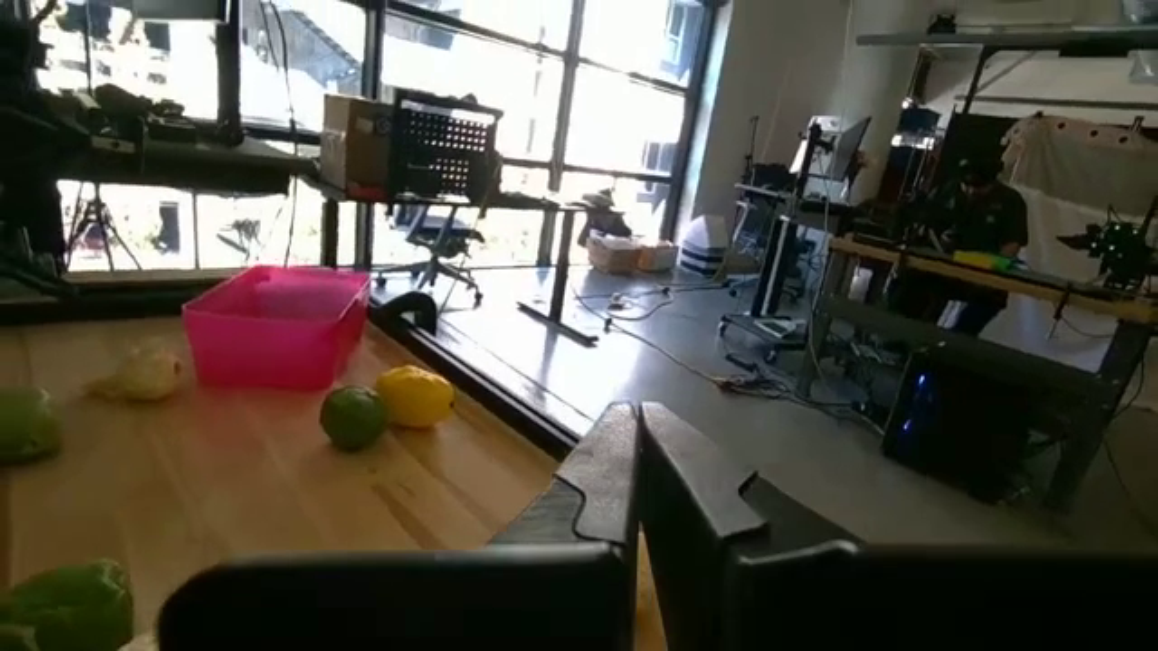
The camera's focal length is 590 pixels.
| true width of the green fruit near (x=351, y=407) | 46 millimetres |
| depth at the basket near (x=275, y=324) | 491 millimetres |
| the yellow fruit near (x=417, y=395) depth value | 470 millimetres |
